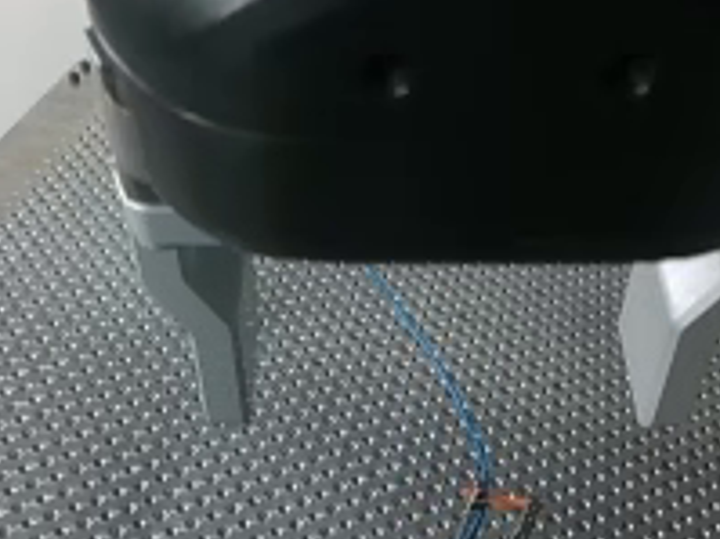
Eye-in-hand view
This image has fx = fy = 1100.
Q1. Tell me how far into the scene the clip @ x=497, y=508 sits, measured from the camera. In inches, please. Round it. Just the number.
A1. 20

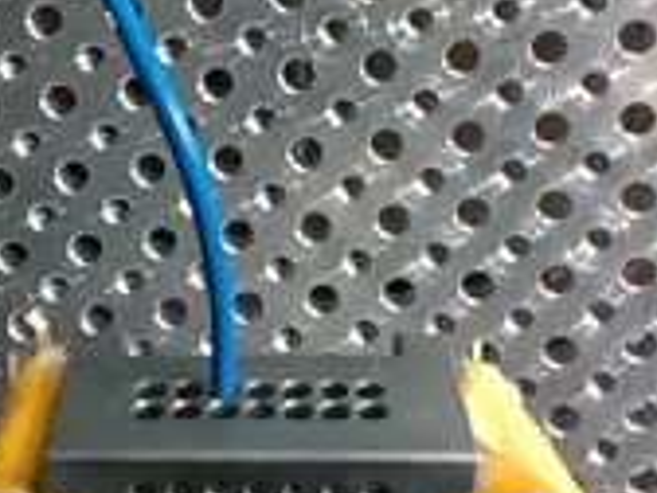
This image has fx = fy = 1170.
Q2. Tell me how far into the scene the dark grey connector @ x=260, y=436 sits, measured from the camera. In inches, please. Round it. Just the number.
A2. 4

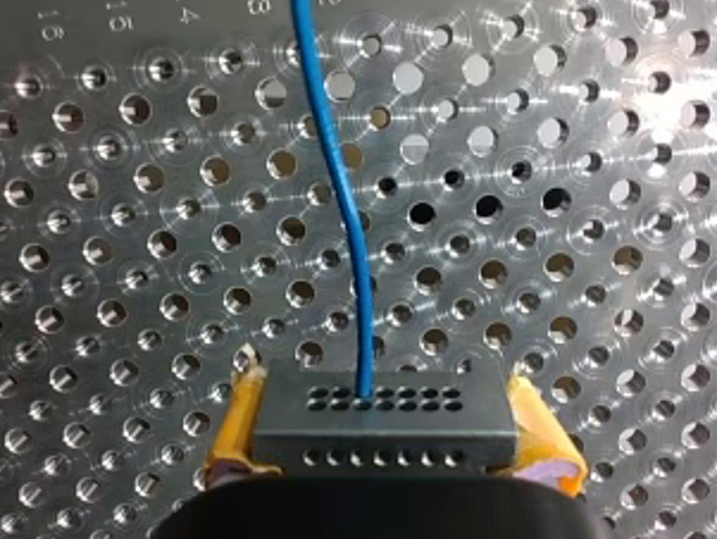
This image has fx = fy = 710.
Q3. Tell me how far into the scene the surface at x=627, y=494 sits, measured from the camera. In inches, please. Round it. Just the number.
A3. 9

